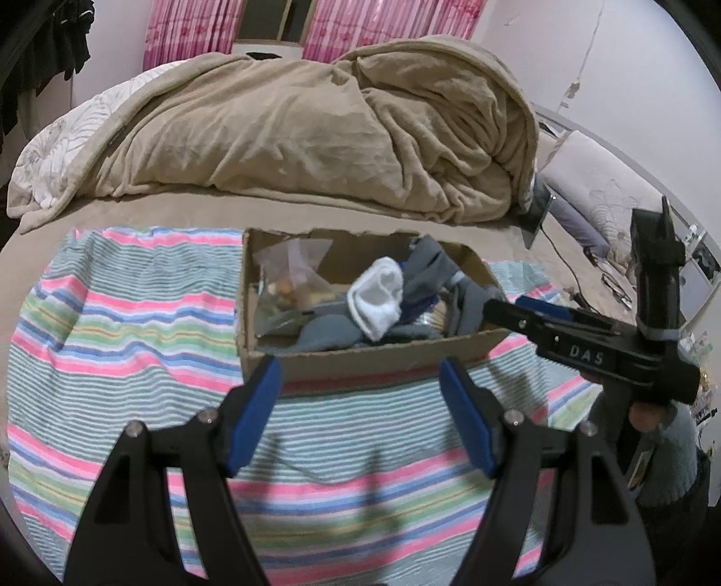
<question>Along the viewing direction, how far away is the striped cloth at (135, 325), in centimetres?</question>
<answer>20.3 centimetres</answer>
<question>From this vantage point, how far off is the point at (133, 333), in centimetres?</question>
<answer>19.1 centimetres</answer>
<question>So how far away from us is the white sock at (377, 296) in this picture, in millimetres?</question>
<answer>190 millimetres</answer>
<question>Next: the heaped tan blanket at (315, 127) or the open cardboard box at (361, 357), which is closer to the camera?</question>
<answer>the open cardboard box</answer>
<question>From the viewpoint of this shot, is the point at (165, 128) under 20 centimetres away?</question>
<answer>nope</answer>
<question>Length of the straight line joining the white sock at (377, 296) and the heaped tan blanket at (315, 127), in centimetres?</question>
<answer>34.3 centimetres</answer>
